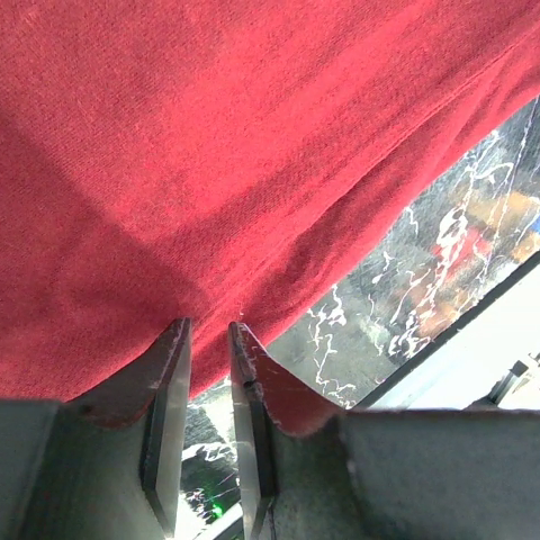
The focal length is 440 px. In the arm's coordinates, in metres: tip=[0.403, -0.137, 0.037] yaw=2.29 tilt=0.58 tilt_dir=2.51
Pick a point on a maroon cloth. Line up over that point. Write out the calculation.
Maroon cloth: pixel (83, 173)
Going straight down, the gripper lands at: (185, 302)
Offset right in the picture ≈ -0.026 m
Offset up in the picture ≈ 0.060 m
Picture right, in the arm's axes = (cos(yaw), sin(yaw)) = (cos(2.29), sin(2.29)) = (-0.659, 0.752)
Picture up, in the arm's axes = (-sin(yaw), cos(yaw)) = (-0.752, -0.659)
Move = offset right · picture right + offset up · picture up = -0.026 · (-0.659, 0.752) + 0.060 · (-0.752, -0.659) = (-0.028, -0.059) m
Goal = tip + move = (0.403, -0.137) + (-0.028, -0.059) = (0.375, -0.196) m
Length of the move = √((-0.028)² + (-0.059)²) = 0.065 m
Already lined up (within 0.02 m)? 0.065 ≥ 0.02, so no
